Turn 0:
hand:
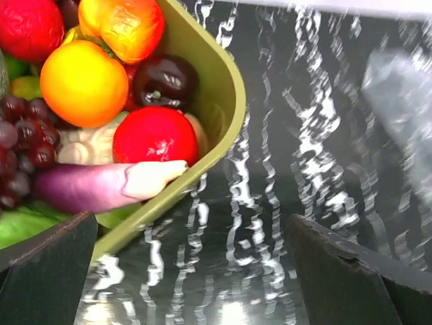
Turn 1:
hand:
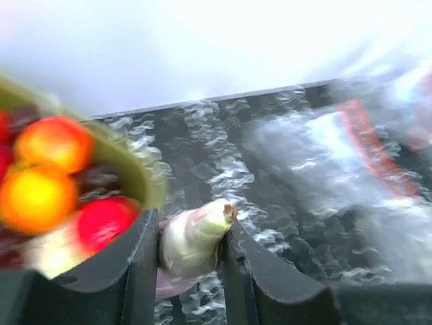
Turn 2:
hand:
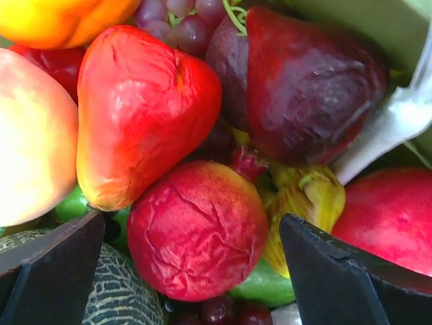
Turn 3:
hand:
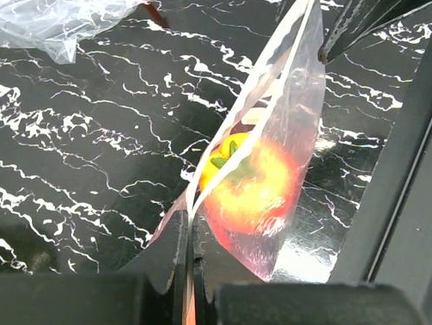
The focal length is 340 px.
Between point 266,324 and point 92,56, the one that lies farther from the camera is point 92,56.
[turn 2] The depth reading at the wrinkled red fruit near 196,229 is 13 cm.
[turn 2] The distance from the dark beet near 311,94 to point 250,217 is 5 cm.
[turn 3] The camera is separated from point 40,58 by 51 cm.
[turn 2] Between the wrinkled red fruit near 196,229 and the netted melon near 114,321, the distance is 5 cm.
